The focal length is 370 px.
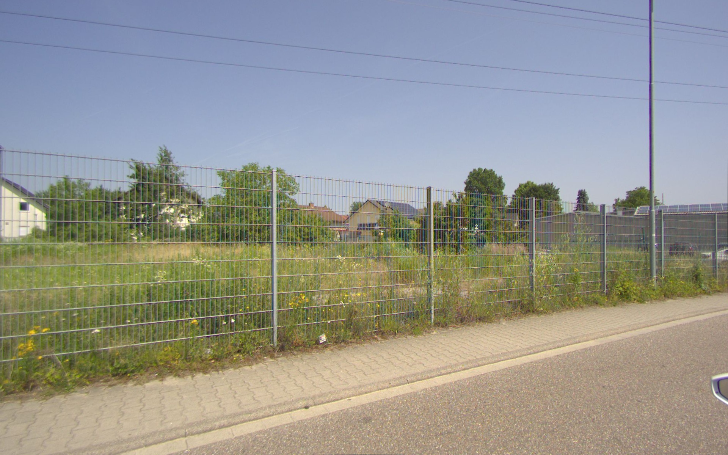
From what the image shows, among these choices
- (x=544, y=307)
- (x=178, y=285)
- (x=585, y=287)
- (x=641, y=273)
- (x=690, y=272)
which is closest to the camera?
(x=178, y=285)

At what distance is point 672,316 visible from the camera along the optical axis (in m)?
6.82

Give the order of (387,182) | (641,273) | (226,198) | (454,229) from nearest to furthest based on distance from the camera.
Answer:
(387,182)
(641,273)
(454,229)
(226,198)

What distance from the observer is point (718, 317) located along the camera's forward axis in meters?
6.71

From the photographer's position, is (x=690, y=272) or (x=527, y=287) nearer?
(x=527, y=287)

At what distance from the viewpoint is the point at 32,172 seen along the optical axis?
3436mm

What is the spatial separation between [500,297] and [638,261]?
5674mm

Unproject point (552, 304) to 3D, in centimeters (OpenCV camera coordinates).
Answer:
(357, 137, 718)

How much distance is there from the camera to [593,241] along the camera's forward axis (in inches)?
328

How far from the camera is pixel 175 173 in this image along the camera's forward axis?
42022 millimetres

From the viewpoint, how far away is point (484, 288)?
7.86m

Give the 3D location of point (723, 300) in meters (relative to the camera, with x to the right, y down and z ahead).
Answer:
(7.91, 1.50, 8.27)

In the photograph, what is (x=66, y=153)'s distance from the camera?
11.5ft

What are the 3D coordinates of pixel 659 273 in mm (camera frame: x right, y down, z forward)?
(7771, 1118, 9918)

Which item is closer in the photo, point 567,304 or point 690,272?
point 567,304

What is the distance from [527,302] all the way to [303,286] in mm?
4253

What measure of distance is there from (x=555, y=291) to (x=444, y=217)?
10.9 metres

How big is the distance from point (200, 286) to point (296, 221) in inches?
816

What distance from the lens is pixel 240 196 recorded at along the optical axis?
2860 cm

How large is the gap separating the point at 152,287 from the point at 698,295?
11.5m

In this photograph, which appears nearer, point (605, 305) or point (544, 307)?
point (544, 307)

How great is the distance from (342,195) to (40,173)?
3.13m

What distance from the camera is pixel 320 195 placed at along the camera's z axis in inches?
192
